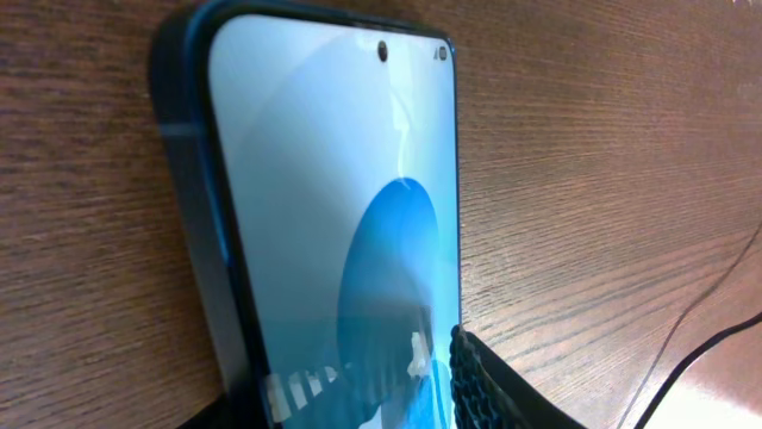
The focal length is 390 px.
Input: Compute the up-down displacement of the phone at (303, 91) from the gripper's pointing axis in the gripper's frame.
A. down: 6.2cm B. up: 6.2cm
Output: B
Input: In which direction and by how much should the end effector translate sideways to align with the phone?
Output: left: 1.3cm
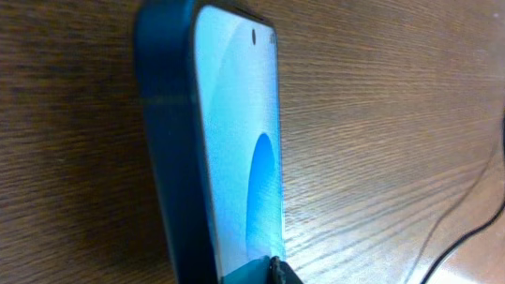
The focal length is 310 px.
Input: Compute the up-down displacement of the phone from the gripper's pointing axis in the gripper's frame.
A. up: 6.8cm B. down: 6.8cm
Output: A
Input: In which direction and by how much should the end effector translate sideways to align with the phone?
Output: left: 0.7cm
